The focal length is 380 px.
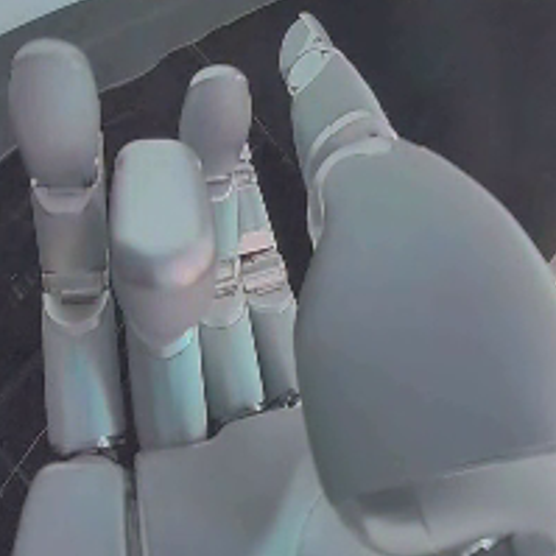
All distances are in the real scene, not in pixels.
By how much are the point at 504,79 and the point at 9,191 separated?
1.141 meters

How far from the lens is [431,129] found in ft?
2.999

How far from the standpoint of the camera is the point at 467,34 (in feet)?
2.437

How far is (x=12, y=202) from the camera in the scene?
65.1 centimetres

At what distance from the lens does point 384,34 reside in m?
0.813

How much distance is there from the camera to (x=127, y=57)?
0.295m

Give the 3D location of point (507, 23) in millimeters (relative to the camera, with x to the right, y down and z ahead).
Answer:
(541, -468, 691)

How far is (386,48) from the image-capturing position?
0.830 meters

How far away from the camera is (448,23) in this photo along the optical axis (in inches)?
29.31

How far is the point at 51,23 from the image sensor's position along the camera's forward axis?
18.8 centimetres

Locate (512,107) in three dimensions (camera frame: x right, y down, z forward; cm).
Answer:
(60.3, -33.3, 79.9)

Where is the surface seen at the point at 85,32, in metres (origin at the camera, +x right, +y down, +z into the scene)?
(-0.141, -0.130, 0.224)

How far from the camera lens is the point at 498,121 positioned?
2.733 feet

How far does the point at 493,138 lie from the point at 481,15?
10.79 inches
